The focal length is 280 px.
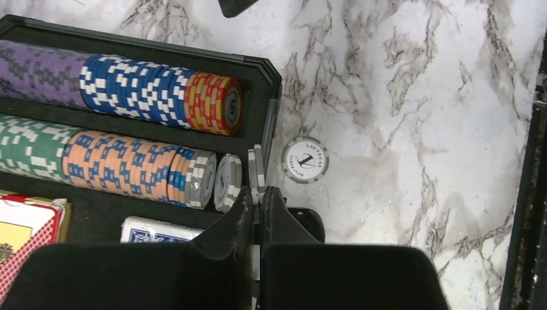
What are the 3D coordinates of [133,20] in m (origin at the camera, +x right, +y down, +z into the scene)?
(-0.126, -0.122, 0.245)

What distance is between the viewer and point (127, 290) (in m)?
0.030

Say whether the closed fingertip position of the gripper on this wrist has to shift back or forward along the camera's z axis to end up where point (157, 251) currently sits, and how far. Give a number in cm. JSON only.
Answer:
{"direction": "back", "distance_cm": 11.6}

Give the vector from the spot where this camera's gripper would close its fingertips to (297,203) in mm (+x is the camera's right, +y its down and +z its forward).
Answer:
(26, 20, 90)

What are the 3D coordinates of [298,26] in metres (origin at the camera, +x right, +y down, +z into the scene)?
(0.019, -0.114, 0.242)

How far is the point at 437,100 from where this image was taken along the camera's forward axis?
0.780 ft

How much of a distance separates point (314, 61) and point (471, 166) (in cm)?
16.1

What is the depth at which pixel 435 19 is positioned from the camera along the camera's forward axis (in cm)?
23.9

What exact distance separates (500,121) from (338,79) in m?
0.143

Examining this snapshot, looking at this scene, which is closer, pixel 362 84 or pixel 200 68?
pixel 200 68

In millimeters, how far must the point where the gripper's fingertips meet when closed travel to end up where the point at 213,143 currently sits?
60

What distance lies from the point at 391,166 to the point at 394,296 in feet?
0.737

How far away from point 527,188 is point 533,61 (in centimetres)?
10.9

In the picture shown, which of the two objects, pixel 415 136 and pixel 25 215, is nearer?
pixel 25 215

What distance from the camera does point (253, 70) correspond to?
0.629ft

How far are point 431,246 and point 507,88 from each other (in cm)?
15.0

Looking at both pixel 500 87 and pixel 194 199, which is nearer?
pixel 194 199

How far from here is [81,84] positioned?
0.175 meters

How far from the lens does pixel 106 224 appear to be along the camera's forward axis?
0.619 ft

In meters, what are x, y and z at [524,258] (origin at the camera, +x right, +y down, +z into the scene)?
(0.209, 0.084, 0.233)

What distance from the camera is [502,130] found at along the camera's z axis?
0.236 metres

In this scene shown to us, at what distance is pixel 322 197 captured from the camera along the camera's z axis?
239 millimetres

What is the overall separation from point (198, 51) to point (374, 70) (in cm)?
14.6

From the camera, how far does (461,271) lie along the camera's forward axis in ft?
0.771

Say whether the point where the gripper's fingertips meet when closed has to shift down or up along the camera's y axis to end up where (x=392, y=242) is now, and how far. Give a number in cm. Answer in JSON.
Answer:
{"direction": "down", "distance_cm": 5.3}
